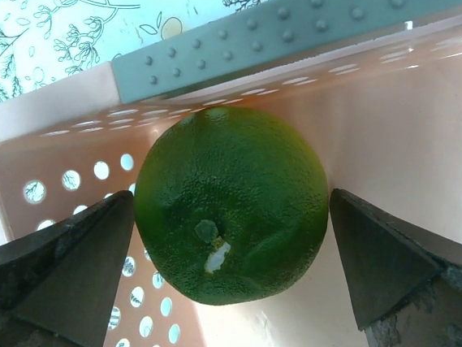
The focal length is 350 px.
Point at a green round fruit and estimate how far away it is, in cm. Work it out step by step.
Pixel: (231, 198)
Edges: (231, 106), (231, 303)
Span in pixels = 303 - 106 = 197 px
True span ≈ 6.8 cm
Distance from the camera = focal length * true span / span in pixels = 350 * 6.8 / 197 = 12.1 cm
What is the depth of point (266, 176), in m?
0.114
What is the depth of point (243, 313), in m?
0.179
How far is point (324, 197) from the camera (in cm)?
12.5
